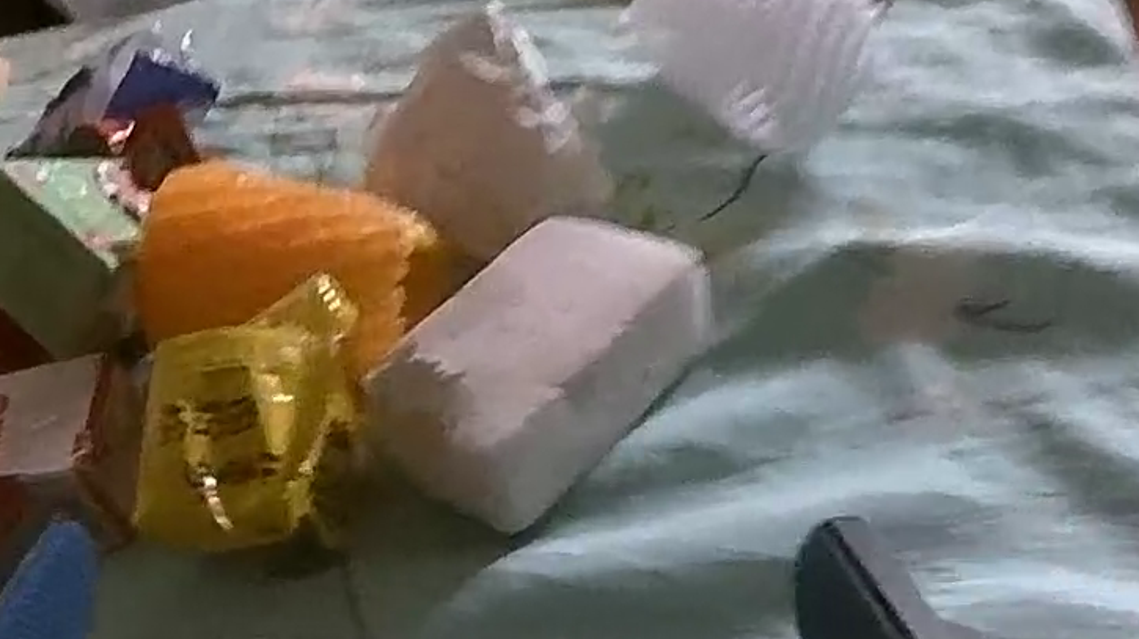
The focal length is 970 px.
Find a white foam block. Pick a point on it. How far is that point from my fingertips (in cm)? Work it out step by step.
Where the fingertips would meet: at (444, 524), depth ~ 12.9 cm
White foam block: at (553, 352), depth ~ 21.2 cm
Ahead = object depth - fingertip depth = 21.2 - 12.9 = 8.3 cm
Right of the fingertips ~ 2.5 cm
Down from the fingertips ~ -1.6 cm
Total distance = sqrt(ahead**2 + right**2 + down**2) = sqrt(8.3**2 + 2.5**2 + (-1.6)**2) = 8.8 cm
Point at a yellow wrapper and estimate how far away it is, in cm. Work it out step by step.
Pixel: (247, 408)
Opposite edges: (148, 400), (354, 422)
Size in the image = sqrt((354 - 148)**2 + (422 - 400)**2) = 207 px
True size ~ 4.7 cm
Distance = focal length * true size / size in the image = 970 * 4.7 / 207 = 22.0 cm
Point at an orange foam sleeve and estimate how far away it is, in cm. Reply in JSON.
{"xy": [230, 237], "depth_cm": 24.3}
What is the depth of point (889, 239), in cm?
24.1
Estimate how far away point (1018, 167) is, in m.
0.261
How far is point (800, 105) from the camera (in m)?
0.278
